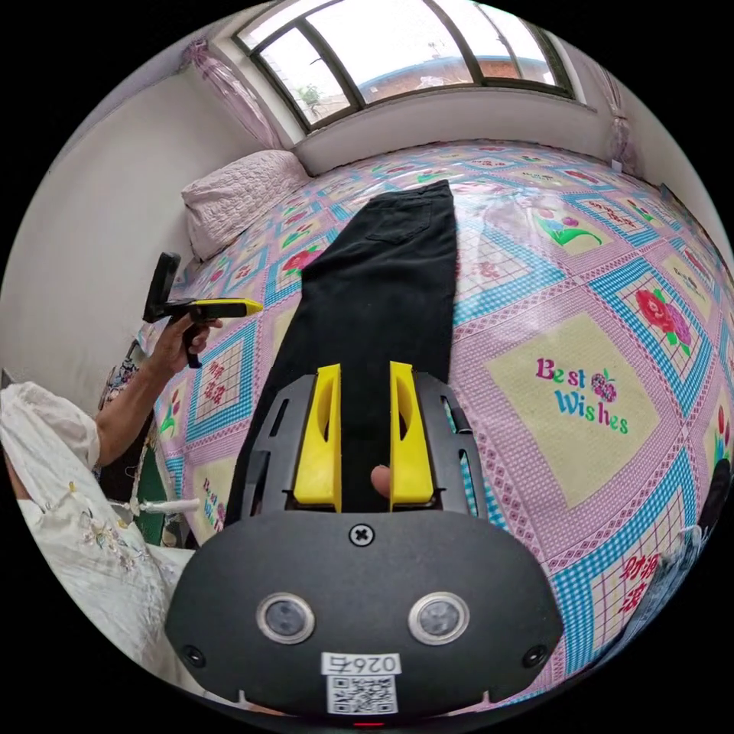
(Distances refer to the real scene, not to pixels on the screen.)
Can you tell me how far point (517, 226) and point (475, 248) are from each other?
13.6 centimetres

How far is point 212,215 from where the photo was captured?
1050 mm

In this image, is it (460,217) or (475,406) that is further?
(460,217)

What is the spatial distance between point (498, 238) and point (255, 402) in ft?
1.839

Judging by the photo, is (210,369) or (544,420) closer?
(544,420)

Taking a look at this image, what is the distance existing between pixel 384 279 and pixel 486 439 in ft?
0.962

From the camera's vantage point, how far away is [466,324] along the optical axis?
27.2cm

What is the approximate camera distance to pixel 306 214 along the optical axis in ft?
2.632

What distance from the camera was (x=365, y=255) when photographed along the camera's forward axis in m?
0.407

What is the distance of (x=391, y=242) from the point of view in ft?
1.308

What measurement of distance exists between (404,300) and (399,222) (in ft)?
0.859

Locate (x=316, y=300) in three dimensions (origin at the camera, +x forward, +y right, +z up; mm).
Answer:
(393, -93, 139)

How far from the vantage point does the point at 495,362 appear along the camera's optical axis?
0.233 meters

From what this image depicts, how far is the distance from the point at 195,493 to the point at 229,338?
395 mm

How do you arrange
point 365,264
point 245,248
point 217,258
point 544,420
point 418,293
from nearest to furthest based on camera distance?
point 544,420, point 418,293, point 365,264, point 245,248, point 217,258

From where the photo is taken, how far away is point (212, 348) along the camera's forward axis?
53.8cm

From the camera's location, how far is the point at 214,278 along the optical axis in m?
0.963

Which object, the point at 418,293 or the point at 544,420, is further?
the point at 418,293

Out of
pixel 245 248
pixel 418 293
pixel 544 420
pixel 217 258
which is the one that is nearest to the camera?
pixel 544 420

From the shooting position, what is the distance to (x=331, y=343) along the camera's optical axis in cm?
32.8

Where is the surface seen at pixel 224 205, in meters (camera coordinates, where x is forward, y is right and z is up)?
(1.062, -1.011, 1.203)

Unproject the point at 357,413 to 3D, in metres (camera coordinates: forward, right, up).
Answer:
(0.258, -0.010, -0.047)

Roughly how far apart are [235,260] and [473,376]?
123.7 centimetres
